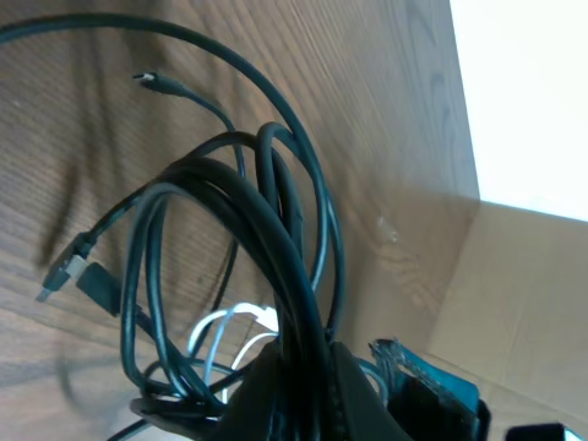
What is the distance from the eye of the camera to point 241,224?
0.09m

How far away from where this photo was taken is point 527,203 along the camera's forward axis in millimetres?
931

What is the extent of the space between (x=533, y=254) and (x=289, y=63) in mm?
840

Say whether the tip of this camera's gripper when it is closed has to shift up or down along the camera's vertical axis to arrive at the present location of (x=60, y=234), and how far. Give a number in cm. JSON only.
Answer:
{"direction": "up", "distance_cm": 2.7}

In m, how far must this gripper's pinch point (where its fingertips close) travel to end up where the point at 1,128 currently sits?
0.17

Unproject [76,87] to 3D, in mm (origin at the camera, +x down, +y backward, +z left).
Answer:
(-64, -193, 104)

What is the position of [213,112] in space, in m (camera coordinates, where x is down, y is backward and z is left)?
(-0.071, -0.263, 0.053)

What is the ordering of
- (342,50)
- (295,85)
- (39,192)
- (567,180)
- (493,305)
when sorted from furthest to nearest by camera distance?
(493,305)
(567,180)
(342,50)
(295,85)
(39,192)

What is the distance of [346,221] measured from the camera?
0.45 meters

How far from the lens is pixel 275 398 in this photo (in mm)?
71

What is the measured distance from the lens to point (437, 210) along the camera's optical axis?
738 millimetres

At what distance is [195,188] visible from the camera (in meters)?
0.09

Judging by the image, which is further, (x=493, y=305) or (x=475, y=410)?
(x=493, y=305)

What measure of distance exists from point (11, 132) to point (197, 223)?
122mm

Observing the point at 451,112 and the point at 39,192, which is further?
the point at 451,112

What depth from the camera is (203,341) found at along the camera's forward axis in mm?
311

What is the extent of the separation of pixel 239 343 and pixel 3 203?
0.22m

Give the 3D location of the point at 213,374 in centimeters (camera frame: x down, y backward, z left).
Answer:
(12.7, -33.0, 6.6)

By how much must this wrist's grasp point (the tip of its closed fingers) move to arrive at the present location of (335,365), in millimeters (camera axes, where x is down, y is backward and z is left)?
(-5, 17, -6)

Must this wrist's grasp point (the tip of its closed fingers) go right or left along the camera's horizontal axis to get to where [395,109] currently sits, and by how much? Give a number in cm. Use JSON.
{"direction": "right", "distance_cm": 12.1}

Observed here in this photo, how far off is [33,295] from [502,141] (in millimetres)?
812

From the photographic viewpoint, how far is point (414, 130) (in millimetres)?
548

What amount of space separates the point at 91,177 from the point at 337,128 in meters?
0.24

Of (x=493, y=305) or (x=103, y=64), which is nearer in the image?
(x=103, y=64)

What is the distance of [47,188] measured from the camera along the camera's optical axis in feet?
0.64

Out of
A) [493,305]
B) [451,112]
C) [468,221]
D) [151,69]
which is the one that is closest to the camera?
[151,69]

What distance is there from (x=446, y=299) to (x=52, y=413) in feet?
2.93
